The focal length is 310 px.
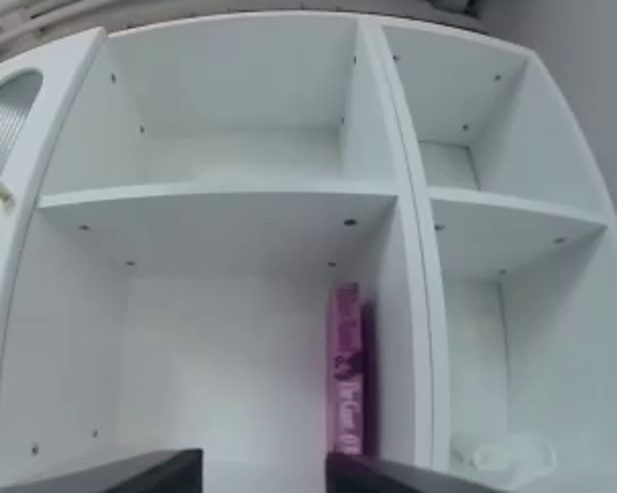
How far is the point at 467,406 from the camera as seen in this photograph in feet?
1.374

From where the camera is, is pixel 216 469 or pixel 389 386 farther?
pixel 216 469

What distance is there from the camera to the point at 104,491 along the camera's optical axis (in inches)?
1.81

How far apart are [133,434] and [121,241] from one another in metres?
0.306

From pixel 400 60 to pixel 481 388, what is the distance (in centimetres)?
52.7

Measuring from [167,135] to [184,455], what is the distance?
0.635 meters

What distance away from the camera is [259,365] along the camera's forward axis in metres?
0.435

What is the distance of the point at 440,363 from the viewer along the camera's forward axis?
226 mm

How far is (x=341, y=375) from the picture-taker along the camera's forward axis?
0.955ft

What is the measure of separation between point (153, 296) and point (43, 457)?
0.968 feet

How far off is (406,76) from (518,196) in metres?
0.262

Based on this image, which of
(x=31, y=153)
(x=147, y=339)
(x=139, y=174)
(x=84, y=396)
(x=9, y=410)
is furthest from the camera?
(x=139, y=174)

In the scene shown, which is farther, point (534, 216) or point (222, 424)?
point (222, 424)

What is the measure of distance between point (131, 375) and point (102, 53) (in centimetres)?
51.4

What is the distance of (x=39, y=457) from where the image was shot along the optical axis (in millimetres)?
212

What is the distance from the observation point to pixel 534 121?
432mm

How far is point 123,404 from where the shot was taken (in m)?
0.396

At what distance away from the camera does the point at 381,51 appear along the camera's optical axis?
0.381 m

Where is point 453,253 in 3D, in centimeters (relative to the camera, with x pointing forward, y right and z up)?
(39.8, 19.2, -0.5)

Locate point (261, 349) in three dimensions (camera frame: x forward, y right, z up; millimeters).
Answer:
(446, -71, -156)

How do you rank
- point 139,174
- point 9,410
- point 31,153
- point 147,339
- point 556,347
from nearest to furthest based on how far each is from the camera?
point 9,410, point 31,153, point 556,347, point 147,339, point 139,174

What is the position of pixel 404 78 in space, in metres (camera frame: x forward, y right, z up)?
(0.488, 0.158, 0.278)

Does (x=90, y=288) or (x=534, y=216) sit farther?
(x=90, y=288)
